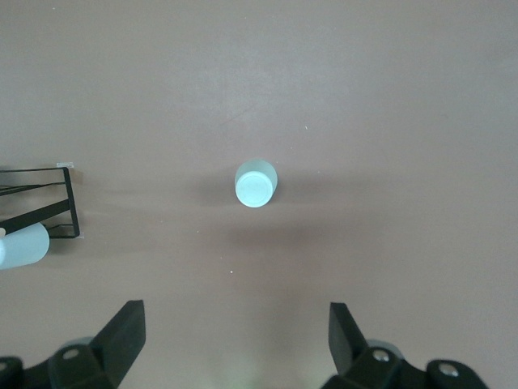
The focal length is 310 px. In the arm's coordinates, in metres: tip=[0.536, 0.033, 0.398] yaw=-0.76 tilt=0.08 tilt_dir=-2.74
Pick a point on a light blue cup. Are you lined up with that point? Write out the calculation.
Light blue cup: at (256, 176)
Spot straight below the gripper: (258, 195)
Error right in the picture ≈ -0.003 m
Error up in the picture ≈ 0.030 m
Picture right, in the arm's axes = (cos(yaw), sin(yaw)) = (cos(-0.76), sin(-0.76)) = (0.725, -0.689)
Picture up, in the arm's axes = (-sin(yaw), cos(yaw)) = (0.689, 0.725)
Move = error right × picture right + error up × picture up = -0.003 × (0.725, -0.689) + 0.030 × (0.689, 0.725) = (0.018, 0.024) m
Goal = tip + move = (0.536, 0.033) + (0.018, 0.024) = (0.554, 0.057) m
Length of the move = √(0.018² + 0.024²) = 0.030 m
Lined up (within 0.02 m)? 0.030 ≥ 0.02, so no
